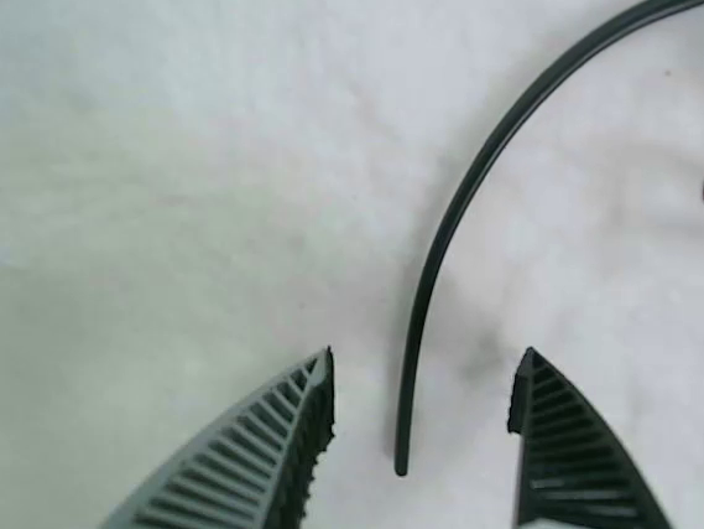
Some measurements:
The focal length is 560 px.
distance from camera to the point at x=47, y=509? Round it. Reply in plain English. Approximately 0.15 meters.
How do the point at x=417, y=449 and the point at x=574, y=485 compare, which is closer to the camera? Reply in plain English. Closer: the point at x=574, y=485
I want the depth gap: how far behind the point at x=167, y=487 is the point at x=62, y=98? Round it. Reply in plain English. It's 0.04 meters deeper.
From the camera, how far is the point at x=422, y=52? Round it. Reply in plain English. 0.11 meters.
